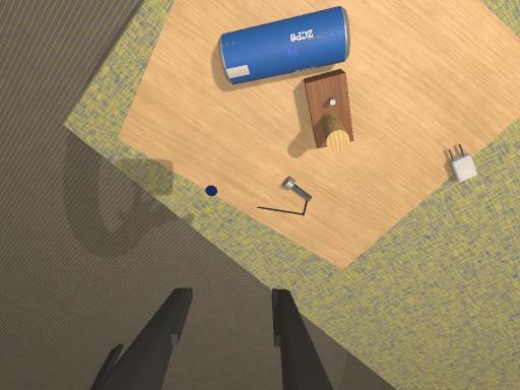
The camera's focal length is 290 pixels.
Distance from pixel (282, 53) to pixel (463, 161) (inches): 10.7
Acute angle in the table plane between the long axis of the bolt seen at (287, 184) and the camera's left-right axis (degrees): 37
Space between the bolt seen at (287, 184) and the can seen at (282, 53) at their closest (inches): 5.5
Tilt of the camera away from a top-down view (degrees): 30
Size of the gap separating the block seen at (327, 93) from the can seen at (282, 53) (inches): 0.4
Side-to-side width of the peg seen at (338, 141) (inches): 0.9
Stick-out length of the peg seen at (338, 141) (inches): 2.6
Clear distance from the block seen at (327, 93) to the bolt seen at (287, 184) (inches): 2.4
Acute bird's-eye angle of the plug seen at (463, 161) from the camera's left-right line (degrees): 56
